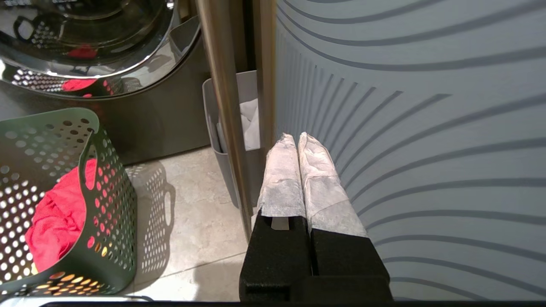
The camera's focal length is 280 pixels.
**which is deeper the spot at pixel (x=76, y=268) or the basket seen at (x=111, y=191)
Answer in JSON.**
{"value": "basket seen at (x=111, y=191)"}

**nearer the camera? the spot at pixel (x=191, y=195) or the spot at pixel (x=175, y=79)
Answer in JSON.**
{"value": "spot at pixel (x=175, y=79)"}

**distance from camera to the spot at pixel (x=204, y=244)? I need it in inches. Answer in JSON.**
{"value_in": 29.7}

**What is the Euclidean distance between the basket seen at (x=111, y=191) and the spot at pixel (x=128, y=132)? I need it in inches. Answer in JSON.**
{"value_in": 8.9}

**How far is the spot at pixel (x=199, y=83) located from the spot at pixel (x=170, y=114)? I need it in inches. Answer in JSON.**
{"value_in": 5.1}

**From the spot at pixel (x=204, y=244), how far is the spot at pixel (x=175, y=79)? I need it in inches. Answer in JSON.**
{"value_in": 17.6}

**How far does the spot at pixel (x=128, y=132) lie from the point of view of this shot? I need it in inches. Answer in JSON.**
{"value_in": 30.7}

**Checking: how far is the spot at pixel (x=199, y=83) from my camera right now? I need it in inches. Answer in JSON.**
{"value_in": 28.8}

